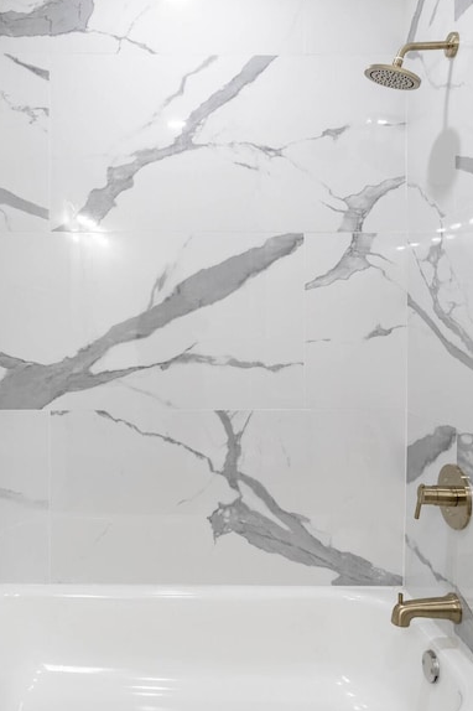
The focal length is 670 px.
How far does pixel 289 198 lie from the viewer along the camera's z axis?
6.09 ft

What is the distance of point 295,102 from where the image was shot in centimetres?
184

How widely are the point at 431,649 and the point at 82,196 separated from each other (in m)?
1.41

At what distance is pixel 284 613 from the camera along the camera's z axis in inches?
74.0

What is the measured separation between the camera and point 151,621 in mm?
1849

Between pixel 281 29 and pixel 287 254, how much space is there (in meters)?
0.62

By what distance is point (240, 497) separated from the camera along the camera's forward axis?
190 centimetres

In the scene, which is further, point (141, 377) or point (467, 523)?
point (141, 377)

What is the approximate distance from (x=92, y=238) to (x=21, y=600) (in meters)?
1.01

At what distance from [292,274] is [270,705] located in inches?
44.6

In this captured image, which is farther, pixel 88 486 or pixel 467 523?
pixel 88 486

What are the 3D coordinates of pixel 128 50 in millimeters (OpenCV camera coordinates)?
(-299, -844, 1788)

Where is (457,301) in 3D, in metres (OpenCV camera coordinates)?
(0.50, -0.13, 1.57)

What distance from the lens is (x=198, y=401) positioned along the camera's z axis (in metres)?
1.87

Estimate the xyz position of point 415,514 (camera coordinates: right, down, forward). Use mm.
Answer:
(415, 369, 1633)

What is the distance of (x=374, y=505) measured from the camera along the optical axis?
1935 mm

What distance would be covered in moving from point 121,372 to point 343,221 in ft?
2.45

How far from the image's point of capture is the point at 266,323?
6.16 ft

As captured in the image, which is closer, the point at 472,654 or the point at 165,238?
the point at 472,654

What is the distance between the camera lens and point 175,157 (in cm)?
182

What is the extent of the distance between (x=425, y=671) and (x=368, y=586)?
13.3 inches
